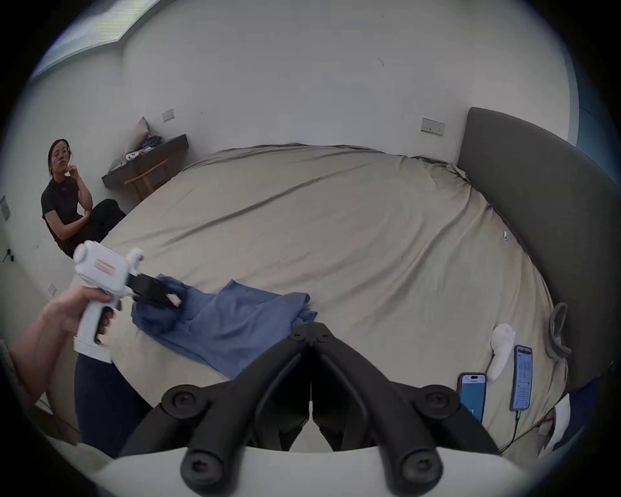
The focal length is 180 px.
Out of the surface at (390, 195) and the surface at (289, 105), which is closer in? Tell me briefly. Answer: Going with the surface at (390, 195).
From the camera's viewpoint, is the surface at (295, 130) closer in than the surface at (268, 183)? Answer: No
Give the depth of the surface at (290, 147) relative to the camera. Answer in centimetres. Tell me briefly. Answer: Estimated at 116.3 cm.
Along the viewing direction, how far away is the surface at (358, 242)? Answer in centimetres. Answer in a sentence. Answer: The depth is 45.6 cm.
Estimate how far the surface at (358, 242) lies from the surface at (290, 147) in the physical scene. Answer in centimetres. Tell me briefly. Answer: 102.7 cm or so.
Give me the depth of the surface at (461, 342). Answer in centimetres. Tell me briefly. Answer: 25.2 cm, roughly.
